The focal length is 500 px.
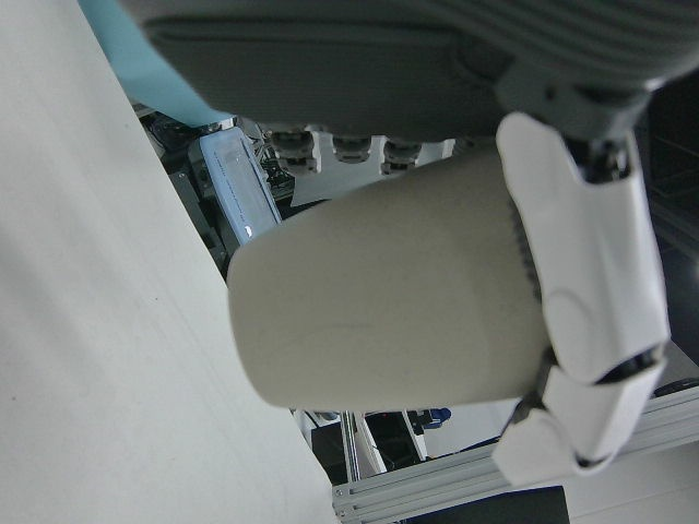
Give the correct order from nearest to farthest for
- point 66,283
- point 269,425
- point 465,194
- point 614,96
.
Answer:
point 614,96 → point 465,194 → point 66,283 → point 269,425

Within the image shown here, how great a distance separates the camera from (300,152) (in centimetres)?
14.9

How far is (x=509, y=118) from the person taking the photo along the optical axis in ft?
0.249

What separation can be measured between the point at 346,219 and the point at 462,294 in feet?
0.111

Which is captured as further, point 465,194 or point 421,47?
point 465,194

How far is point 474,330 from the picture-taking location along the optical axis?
0.104 m

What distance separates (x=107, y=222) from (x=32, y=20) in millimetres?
148

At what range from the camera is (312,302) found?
11.8 centimetres

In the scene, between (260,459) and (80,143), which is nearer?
(80,143)

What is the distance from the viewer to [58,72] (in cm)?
36.2

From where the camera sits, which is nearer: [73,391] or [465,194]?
[465,194]

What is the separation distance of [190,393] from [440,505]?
41.2 cm

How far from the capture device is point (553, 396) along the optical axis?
0.305ft

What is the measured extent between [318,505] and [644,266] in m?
0.617

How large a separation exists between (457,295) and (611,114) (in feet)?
0.158

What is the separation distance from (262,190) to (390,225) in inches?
27.83

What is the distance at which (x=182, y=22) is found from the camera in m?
0.073

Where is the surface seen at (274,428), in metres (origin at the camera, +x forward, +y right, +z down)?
(0.555, -0.084, 0.185)

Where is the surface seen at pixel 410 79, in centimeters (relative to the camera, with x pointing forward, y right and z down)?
(7.9, 0.9, -2.8)

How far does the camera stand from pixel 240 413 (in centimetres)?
48.2

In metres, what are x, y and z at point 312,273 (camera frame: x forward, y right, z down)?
(0.120, -0.009, 0.003)

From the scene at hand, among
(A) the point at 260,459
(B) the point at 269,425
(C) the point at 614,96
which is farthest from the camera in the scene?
(B) the point at 269,425

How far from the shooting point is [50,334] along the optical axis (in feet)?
0.903
